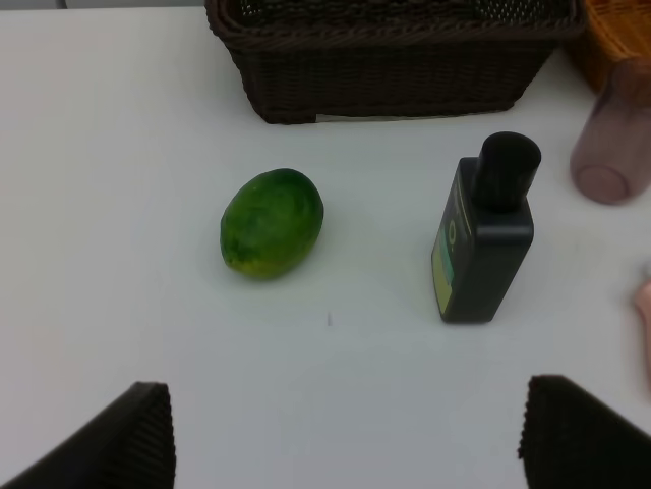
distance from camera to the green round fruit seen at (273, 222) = 392 millimetres
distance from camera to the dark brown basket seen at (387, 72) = 484 millimetres
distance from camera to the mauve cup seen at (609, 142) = 459 millimetres
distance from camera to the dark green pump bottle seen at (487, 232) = 343 millimetres
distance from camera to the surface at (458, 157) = 525 millimetres
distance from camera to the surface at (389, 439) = 381 millimetres
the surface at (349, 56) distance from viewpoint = 462 millimetres
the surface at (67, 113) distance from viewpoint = 523 millimetres
